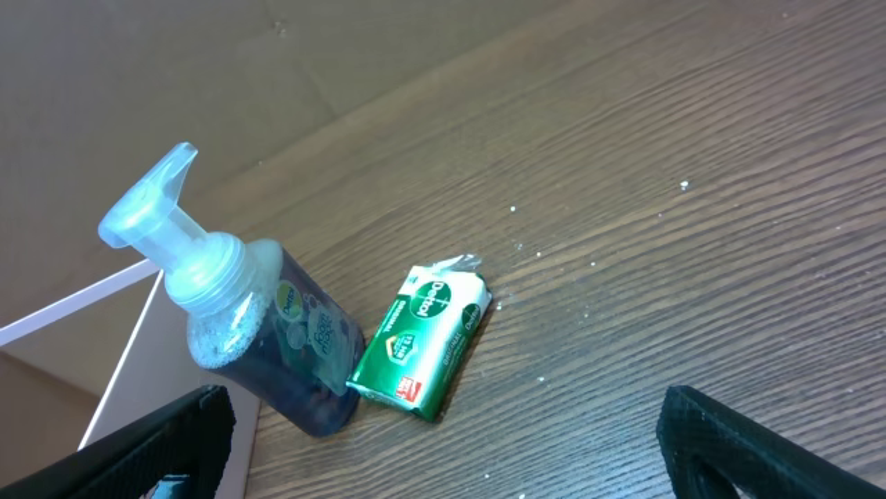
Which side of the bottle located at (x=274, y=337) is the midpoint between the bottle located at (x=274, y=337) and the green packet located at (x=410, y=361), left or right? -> right
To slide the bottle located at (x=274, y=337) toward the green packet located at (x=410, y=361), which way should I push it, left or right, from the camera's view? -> right
